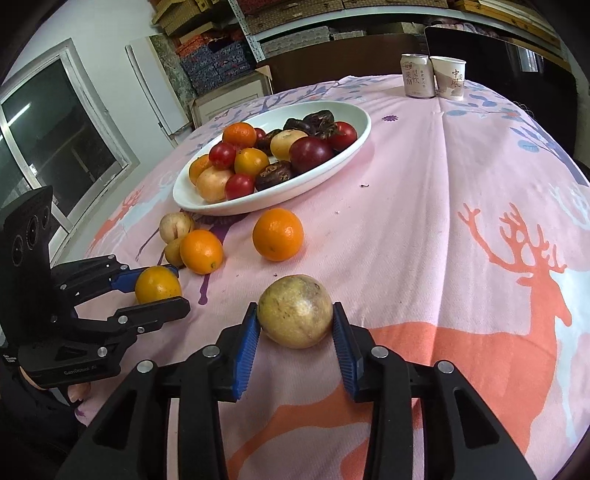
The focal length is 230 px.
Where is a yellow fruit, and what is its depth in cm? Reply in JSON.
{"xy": [156, 282], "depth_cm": 13.5}
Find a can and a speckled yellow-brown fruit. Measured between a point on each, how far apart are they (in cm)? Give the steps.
Can: at (415, 74), depth ~ 27.7 cm
Speckled yellow-brown fruit: at (294, 312), depth ~ 10.3 cm
Offset across the image ~ 41.6 cm
Depth offset = 27.7 - 10.3 = 17.4 cm
Total distance = sqrt(offset across the image**2 + depth offset**2) = sqrt(41.6**2 + 17.4**2) = 45.1 cm
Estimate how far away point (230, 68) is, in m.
1.09
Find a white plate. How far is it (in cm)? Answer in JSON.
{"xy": [185, 194], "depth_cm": 25.0}
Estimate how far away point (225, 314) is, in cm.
15.2
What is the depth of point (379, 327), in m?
0.11
